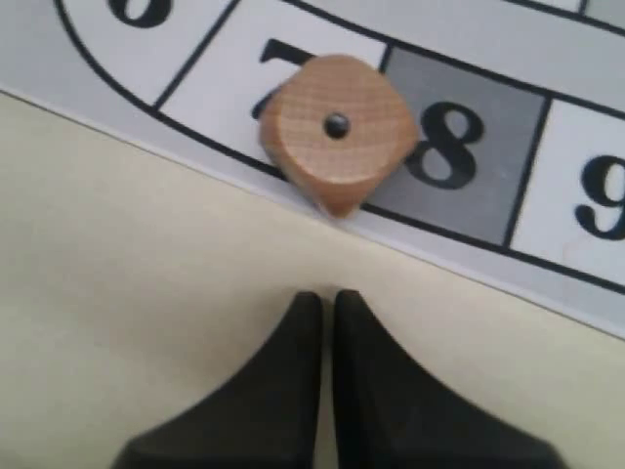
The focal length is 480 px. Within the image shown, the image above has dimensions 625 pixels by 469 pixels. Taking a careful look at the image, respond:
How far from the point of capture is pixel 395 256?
12.8 centimetres

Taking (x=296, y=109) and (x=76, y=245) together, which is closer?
(x=296, y=109)

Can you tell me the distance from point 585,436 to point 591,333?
0.03 meters

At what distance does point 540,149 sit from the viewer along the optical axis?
131 mm

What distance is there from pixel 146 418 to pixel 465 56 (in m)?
0.13

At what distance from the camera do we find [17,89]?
0.13 m

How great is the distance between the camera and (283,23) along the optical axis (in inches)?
5.31

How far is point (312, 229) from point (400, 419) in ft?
0.23

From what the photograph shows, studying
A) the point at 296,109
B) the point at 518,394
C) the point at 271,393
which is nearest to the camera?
the point at 271,393

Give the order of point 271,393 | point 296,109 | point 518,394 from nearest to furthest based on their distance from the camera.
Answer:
point 271,393 < point 296,109 < point 518,394

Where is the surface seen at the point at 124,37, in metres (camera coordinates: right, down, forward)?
(-0.052, -0.049, 0.134)

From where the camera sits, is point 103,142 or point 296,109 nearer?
point 296,109

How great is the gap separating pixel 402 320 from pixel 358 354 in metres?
0.04

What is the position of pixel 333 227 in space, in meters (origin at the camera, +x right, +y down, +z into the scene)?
(0.006, 0.003, 0.129)

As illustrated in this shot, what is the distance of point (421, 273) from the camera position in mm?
127

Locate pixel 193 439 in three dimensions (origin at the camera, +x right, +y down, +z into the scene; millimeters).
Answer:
(-13, 26, 56)

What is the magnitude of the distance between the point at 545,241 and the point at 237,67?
0.10 meters

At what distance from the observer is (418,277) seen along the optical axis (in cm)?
12.7

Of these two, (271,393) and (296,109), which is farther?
(296,109)

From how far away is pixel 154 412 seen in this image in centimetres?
12.3

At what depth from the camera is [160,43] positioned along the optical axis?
0.13m

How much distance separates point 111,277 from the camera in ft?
0.42
